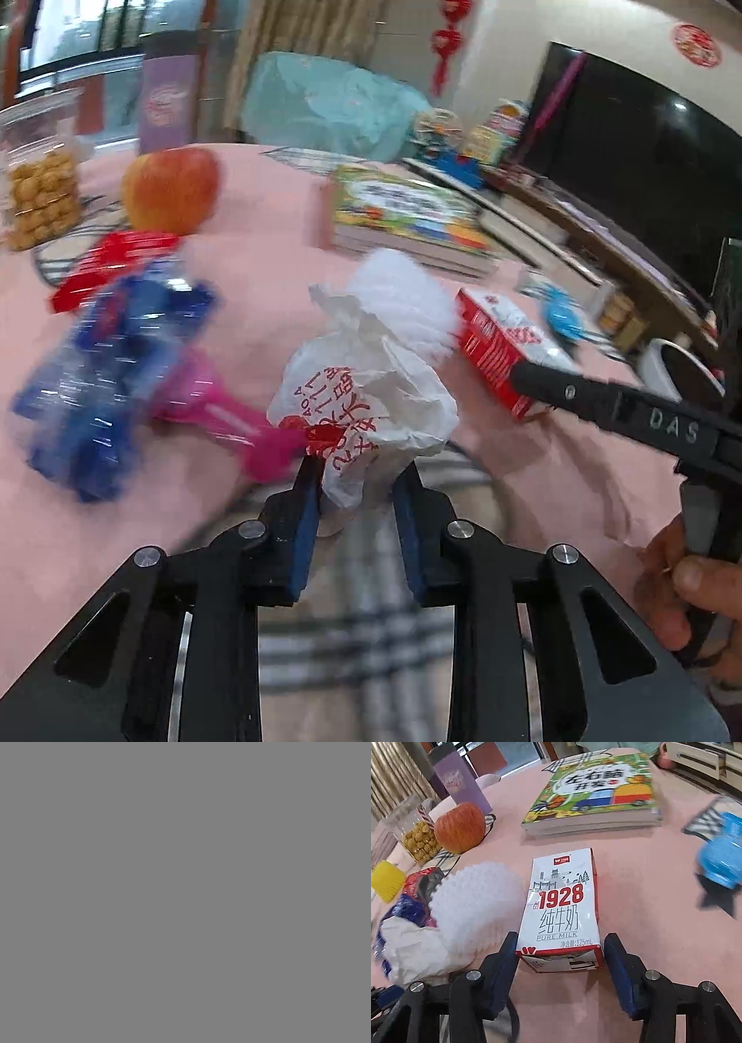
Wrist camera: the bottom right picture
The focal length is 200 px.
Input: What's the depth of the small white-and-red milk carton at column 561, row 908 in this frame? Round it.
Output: 4 in
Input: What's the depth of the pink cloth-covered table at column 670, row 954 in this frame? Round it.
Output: 4 in
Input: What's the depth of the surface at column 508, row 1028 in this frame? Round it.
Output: 4 in
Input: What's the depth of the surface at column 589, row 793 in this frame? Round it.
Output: 9 in
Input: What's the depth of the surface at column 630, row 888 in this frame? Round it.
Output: 6 in
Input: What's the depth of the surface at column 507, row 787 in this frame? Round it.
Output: 19 in
